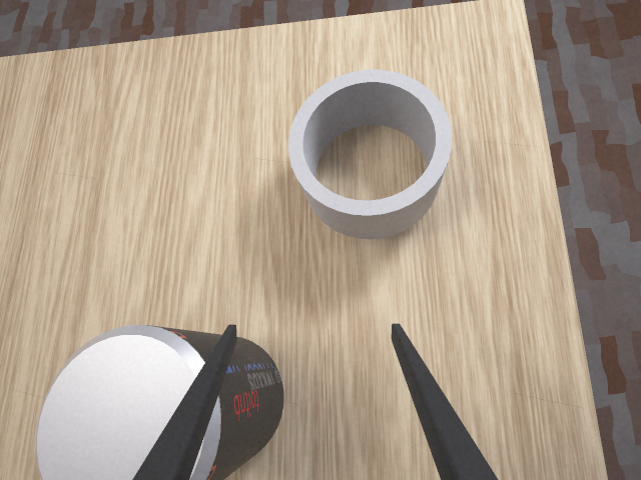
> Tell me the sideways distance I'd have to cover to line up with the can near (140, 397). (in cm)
6.4 cm left
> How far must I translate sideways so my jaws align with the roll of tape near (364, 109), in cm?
3.4 cm right
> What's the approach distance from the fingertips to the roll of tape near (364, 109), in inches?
About 5.2 in
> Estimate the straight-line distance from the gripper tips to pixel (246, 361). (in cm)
About 5.2 cm
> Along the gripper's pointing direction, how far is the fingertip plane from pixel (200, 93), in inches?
About 7.4 in
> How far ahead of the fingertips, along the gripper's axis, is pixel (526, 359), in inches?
About 2.0 in
